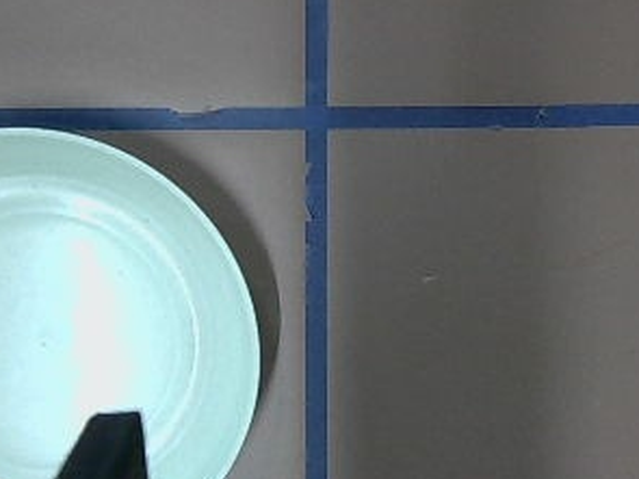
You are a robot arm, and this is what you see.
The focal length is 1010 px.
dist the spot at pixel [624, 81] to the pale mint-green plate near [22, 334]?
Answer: 29.4 cm
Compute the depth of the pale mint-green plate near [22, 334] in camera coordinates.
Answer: 46.7 cm
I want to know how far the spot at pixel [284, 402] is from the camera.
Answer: 47.5 cm
